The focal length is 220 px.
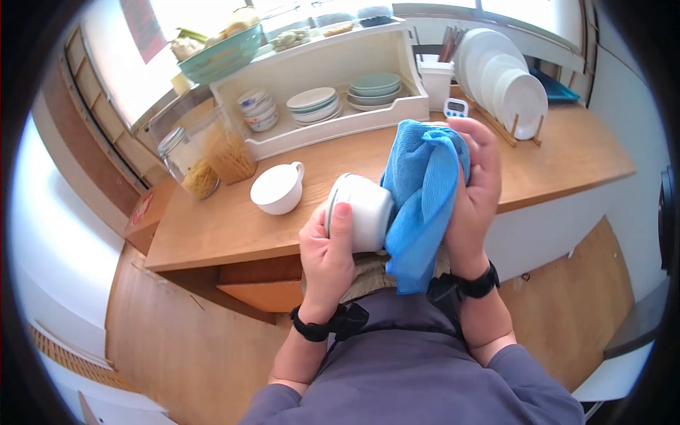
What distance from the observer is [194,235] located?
0.46 m

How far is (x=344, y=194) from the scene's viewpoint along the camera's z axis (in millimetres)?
233

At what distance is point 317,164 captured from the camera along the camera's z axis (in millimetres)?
494

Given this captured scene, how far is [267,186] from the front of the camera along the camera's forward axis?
39.7 cm

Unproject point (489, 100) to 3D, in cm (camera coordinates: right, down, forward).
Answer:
(36.8, -30.3, 39.3)

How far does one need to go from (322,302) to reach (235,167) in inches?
17.11

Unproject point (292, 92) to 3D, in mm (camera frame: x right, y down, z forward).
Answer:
(-174, -436, 633)

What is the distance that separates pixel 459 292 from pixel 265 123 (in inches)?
27.23

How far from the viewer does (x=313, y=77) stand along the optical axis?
60.0 cm

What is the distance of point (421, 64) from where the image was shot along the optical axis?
44.2 centimetres

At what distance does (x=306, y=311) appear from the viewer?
0.830ft

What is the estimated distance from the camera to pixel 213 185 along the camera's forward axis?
1.801 feet

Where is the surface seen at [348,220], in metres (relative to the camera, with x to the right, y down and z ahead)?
(0.005, -0.001, 0.221)

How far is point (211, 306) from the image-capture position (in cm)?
131.2
